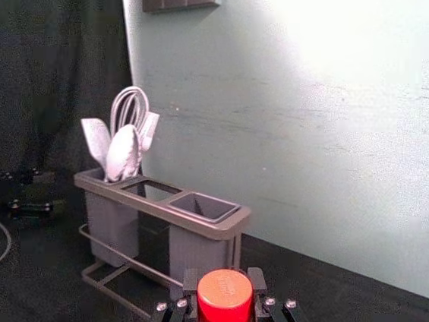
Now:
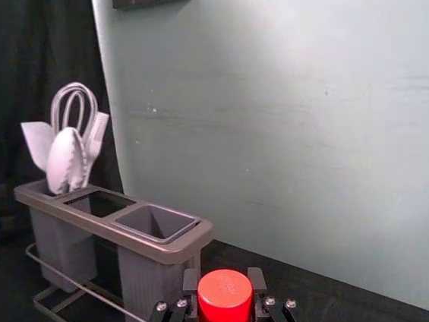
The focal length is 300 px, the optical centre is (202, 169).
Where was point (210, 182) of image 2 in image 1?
[228, 179]
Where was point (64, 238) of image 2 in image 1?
[117, 219]
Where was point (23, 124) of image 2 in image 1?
[83, 120]
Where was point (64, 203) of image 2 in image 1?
[122, 188]
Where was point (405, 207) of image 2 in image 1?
[413, 209]
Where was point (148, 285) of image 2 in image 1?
[195, 258]
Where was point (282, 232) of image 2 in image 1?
[294, 228]
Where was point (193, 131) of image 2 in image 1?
[213, 130]
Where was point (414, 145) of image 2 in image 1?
[424, 151]
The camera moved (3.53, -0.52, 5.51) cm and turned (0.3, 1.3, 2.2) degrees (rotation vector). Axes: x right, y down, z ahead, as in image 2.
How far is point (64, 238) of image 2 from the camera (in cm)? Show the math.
Same point in image 1: (117, 219)
Lens distortion: small
Corrected for the turn = (117, 219) rotated by (-0.3, -1.3, -2.2) degrees = (112, 224)
Parallax in x = 112 − 64 = 48 px
Pixels from centre = 112 − 202 = -90 px
Depth = (focal length × move right − pixels from centre × move ahead) / parallax = (300 × 3.53 − (-90) × 5.51) / 48 = (1059 − (-495.9)) / 48 = 1554.9 / 48 = 32.4 cm
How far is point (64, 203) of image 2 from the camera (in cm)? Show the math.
Same point in image 1: (122, 188)
Lens distortion: small
Corrected for the turn = (122, 188) rotated by (-0.3, -1.3, -2.2) degrees = (115, 193)
Parallax in x = 115 − 64 = 51 px
Pixels from centre = 115 − 202 = -87 px
Depth = (focal length × move right − pixels from centre × move ahead) / parallax = (300 × 3.53 − (-87) × 5.51) / 51 = (1059 − (-479.37)) / 51 = 1538.37 / 51 = 30.2 cm
